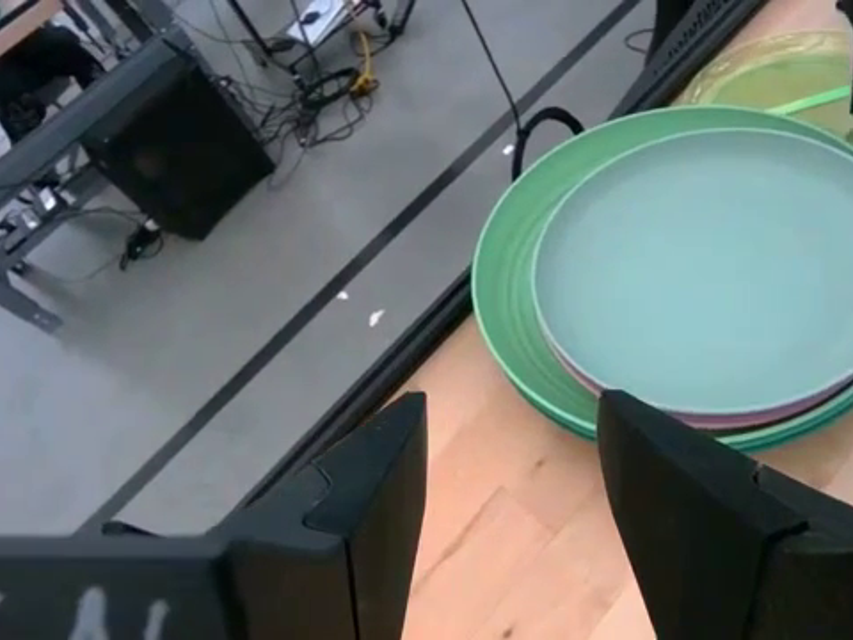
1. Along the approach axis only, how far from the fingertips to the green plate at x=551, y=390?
Looks like 20.2 centimetres.
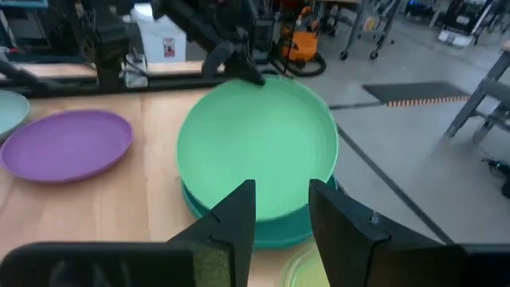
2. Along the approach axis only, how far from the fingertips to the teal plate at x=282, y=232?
Looks like 19.7 centimetres.
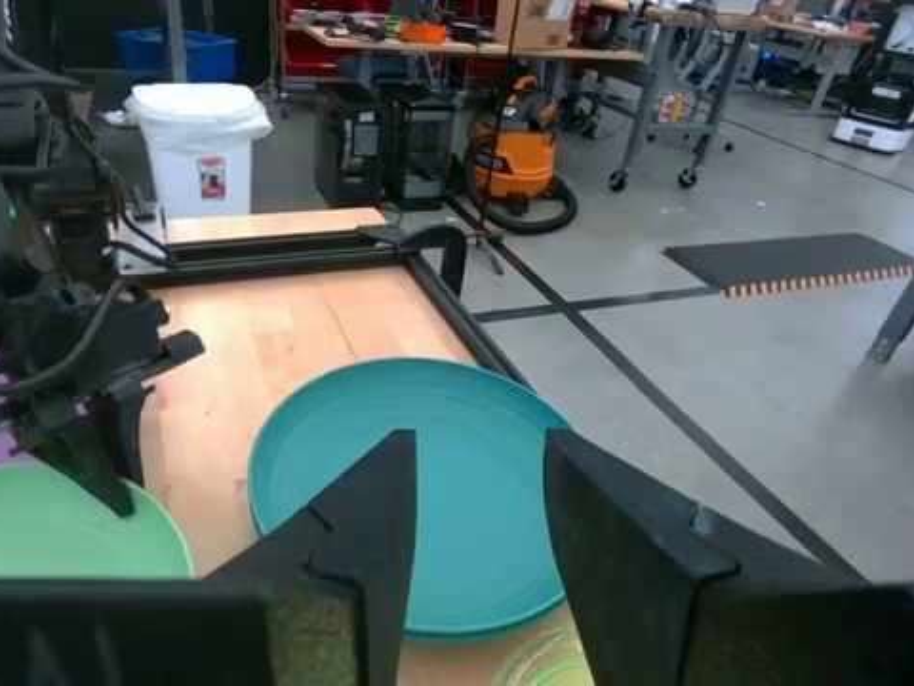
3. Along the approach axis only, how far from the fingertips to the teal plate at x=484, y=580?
Looks like 21.9 centimetres.
